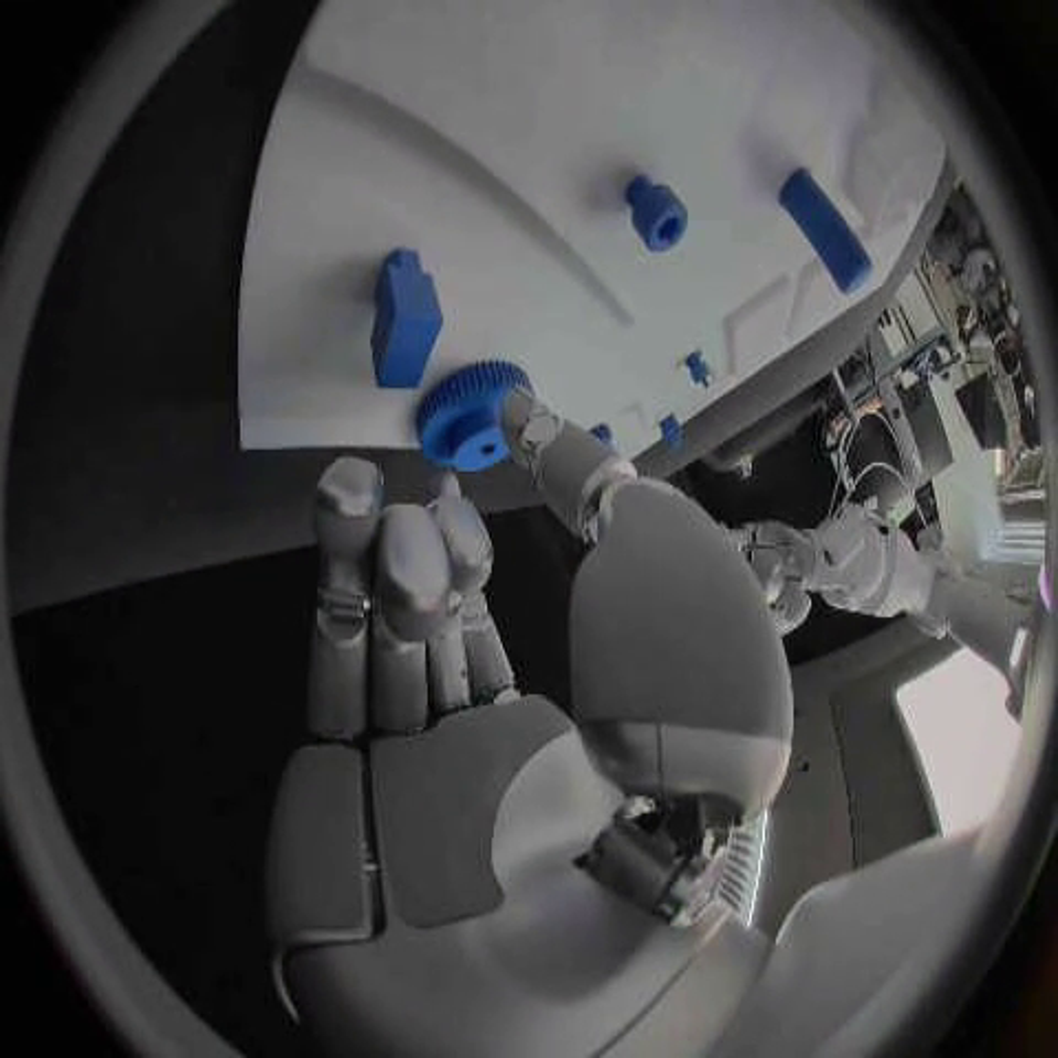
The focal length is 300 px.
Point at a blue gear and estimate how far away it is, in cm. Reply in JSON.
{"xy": [457, 424], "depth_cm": 12.6}
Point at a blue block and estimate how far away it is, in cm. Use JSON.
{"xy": [408, 318], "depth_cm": 5.8}
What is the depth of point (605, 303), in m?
0.11
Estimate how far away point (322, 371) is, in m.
0.09
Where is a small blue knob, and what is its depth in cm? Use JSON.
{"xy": [660, 219], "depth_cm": 5.2}
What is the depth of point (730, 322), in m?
0.15
